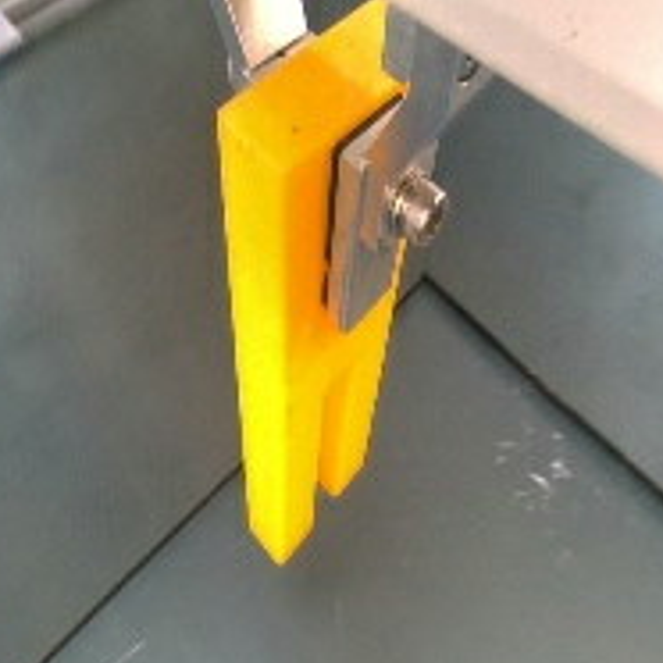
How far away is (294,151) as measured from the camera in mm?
122

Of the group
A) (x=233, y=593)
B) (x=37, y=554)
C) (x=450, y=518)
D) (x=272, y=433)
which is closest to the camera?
(x=272, y=433)

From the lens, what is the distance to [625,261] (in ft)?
1.175

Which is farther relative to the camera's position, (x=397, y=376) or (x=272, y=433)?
(x=397, y=376)

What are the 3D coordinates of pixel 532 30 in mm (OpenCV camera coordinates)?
(25, -29, 74)

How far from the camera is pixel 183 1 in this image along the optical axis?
1.053 feet

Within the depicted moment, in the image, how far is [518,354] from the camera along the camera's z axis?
0.388m

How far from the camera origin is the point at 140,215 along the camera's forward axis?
12.29 inches

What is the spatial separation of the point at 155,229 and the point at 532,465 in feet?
0.839

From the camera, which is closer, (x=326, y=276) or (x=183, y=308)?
(x=326, y=276)

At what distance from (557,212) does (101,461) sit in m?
0.308

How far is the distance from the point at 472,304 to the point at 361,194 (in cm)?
29.3

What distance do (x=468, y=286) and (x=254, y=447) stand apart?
9.90 inches

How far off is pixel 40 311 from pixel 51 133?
7.1cm

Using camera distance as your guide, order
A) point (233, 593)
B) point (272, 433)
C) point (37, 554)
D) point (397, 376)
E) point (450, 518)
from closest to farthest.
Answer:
1. point (272, 433)
2. point (37, 554)
3. point (233, 593)
4. point (450, 518)
5. point (397, 376)

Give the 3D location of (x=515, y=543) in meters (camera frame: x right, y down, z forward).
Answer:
(0.108, 0.095, 0.336)

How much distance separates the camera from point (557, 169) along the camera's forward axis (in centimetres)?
38.0

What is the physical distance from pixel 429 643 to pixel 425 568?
3.2cm

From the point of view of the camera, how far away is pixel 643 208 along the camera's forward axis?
0.355 m

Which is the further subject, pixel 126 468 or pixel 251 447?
pixel 126 468

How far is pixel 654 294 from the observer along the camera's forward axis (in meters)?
0.350

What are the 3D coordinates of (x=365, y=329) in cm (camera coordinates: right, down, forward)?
(1.1, 0.0, 18.4)

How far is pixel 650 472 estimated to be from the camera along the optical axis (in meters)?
0.346
